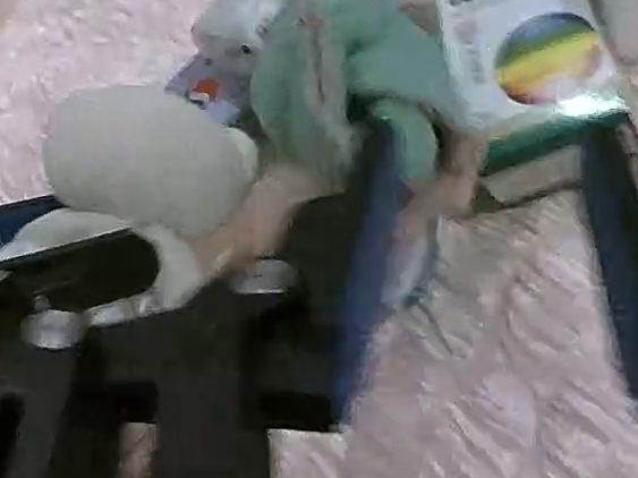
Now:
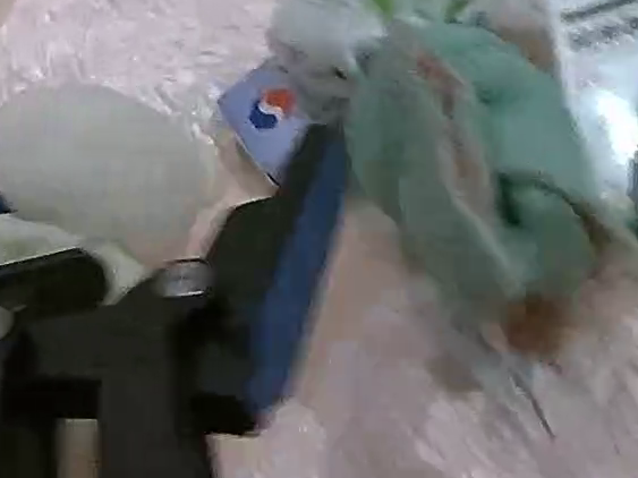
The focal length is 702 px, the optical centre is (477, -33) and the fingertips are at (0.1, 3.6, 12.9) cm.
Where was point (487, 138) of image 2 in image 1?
[346, 66]
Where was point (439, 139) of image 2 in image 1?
[316, 79]
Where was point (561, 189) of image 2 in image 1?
[420, 108]
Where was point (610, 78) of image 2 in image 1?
[484, 25]
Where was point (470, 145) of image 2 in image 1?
[330, 73]
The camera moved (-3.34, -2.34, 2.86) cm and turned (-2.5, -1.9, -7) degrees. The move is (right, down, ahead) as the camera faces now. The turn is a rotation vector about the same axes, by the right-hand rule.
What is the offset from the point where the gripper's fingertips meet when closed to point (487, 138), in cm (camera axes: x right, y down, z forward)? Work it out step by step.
In image 1: (346, 66)
Lens distortion: small
With the camera's turn undone = (346, 66) rotated by (2.5, 1.9, 7) degrees = (361, 19)
Parallax in x = 361 - 487 = -126 px
Pixels from centre = 361 - 477 = -116 px
Depth = (focal length * move right - pixels from centre * move ahead) / parallax = (702 * (-3.34) - (-116) * 2.86) / (-126) = (-2344.68 - (-331.76)) / (-126) = -2012.92 / (-126) = 16.0 cm
Right of the camera = (x - centre x) * depth / focal length = (487 - 477) * 16.0 / 702 = 0.2 cm
Down from the camera = (y - centre y) * depth / focal length = (138 - (-33)) * 16.0 / 702 = 3.9 cm
From the fingertips = (right, down, depth) - fingertips = (0.2, 3.9, 16.0) - (0.1, 3.6, 12.9) = (0.1, 0.3, 3.1) cm
Between the fingers? no
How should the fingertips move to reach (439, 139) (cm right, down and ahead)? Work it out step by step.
In image 1: (316, 79)
Lens distortion: small
With the camera's turn undone = (316, 79) rotated by (2.5, 1.9, 7) degrees = (331, 28)
Parallax in y = 28 - 139 = -111 px
Pixels from centre = 28 - (-33) = 61 px
Depth = (focal length * move down - pixels from centre * move ahead) / parallax = (702 * (-2.34) - 61 * 2.86) / (-111) = (-1642.68 - 174.46) / (-111) = -1817.14 / (-111) = 16.4 cm
Right of the camera = (x - centre x) * depth / focal length = (439 - 477) * 16.4 / 702 = -0.9 cm
Down from the camera = (y - centre y) * depth / focal length = (139 - (-33)) * 16.4 / 702 = 4.0 cm
From the fingertips = (right, down, depth) - fingertips = (-0.9, 4.0, 16.4) - (0.1, 3.6, 12.9) = (-1.0, 0.4, 3.5) cm
Between the fingers? no
